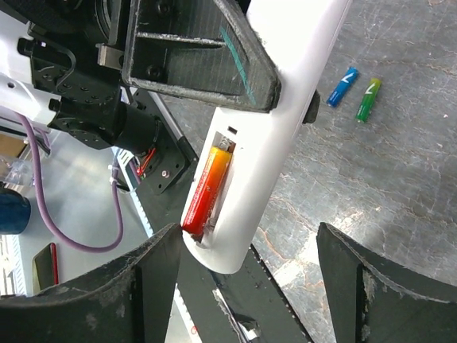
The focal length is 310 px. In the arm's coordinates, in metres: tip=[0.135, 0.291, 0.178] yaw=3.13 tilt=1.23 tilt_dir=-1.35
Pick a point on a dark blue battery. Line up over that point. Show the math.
Dark blue battery: pixel (346, 81)
Where the gripper would land: (248, 229)
Error right in the image ≈ 0.017 m
Error up in the image ≈ 0.167 m
Image right, in the arm's axes = (cos(yaw), sin(yaw)) = (cos(3.13), sin(3.13)) = (-1.000, 0.012)
Image up, in the arm's axes = (-sin(yaw), cos(yaw)) = (-0.012, -1.000)
Move = error right × image right + error up × image up = 0.017 × (-1.000, 0.012) + 0.167 × (-0.012, -1.000) = (-0.019, -0.167) m
Goal = tip + move = (0.135, 0.291) + (-0.019, -0.167) = (0.116, 0.124) m
Length of the move = √((-0.019)² + (-0.167)²) = 0.168 m
Already lined up (within 0.02 m)? 0.168 ≥ 0.02, so no
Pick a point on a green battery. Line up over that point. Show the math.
Green battery: pixel (368, 101)
Where the gripper would land: (248, 229)
Error right in the image ≈ 0.034 m
Error up in the image ≈ 0.138 m
Image right, in the arm's axes = (cos(yaw), sin(yaw)) = (cos(3.13), sin(3.13)) = (-1.000, 0.012)
Image up, in the arm's axes = (-sin(yaw), cos(yaw)) = (-0.012, -1.000)
Move = error right × image right + error up × image up = 0.034 × (-1.000, 0.012) + 0.138 × (-0.012, -1.000) = (-0.036, -0.138) m
Goal = tip + move = (0.135, 0.291) + (-0.036, -0.138) = (0.099, 0.153) m
Length of the move = √((-0.036)² + (-0.138)²) = 0.143 m
Already lined up (within 0.02 m)? 0.143 ≥ 0.02, so no
